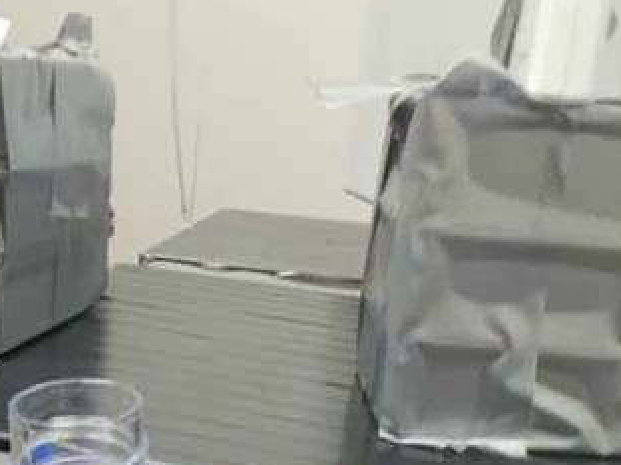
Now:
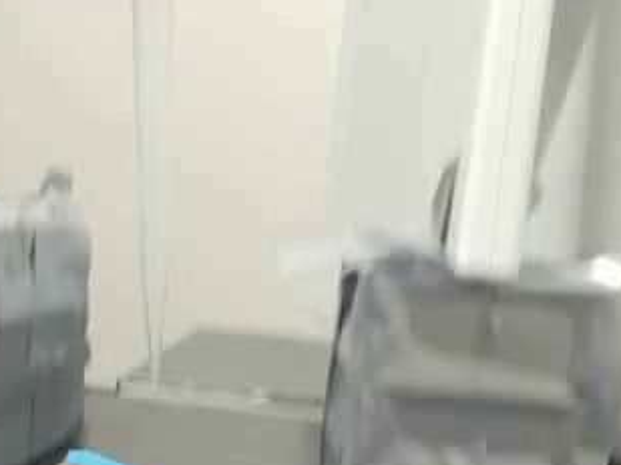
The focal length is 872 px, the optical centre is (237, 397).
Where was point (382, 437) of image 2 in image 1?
[433, 288]
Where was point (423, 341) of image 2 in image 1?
[481, 181]
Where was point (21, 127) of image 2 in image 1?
out of view
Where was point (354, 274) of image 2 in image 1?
[407, 105]
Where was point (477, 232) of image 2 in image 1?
[550, 52]
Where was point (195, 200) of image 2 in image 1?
[220, 77]
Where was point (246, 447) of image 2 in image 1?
[277, 318]
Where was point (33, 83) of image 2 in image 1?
out of view
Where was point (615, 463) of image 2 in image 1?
out of view
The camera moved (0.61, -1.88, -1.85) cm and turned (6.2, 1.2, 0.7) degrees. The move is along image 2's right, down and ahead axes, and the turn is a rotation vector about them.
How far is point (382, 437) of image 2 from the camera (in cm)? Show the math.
In image 1: (433, 288)
Lens distortion: small
Without the rotation = (433, 288) rotated by (-6.2, -1.2, -0.7) degrees = (412, 381)
Disparity in y = 381 − 437 = -56 px
Pixels from centre = 381 − 397 = -16 px
Depth = (focal length × move down − pixels from centre × move ahead) ÷ disparity = (872 × (-1.88) − (-16) × (-1.85)) ÷ (-56) = (-1639.36 − 29.6) ÷ (-56) = -1668.96 ÷ (-56) = 29.8 cm
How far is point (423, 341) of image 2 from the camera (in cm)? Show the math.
In image 1: (481, 181)
Lens distortion: small
Without the rotation = (481, 181) rotated by (-6.2, -1.2, -0.7) degrees = (455, 277)
Disparity in y = 277 − 341 = -64 px
Pixels from centre = 277 − 397 = -120 px
Depth = (focal length × move down − pixels from centre × move ahead) ÷ disparity = (872 × (-1.88) − (-120) × (-1.85)) ÷ (-64) = (-1639.36 − 222) ÷ (-64) = -1861.36 ÷ (-64) = 29.1 cm
